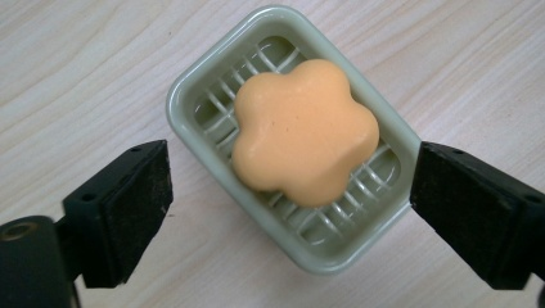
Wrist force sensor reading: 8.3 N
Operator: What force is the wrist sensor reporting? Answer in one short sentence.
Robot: The wrist force sensor reads 8.3 N.
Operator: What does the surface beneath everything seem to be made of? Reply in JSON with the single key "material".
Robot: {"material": "wood"}
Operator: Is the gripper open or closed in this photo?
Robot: Open
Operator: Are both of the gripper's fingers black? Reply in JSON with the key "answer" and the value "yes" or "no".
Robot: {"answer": "yes"}
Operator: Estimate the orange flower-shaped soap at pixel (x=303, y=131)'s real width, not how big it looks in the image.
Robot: Approximately 0.061m
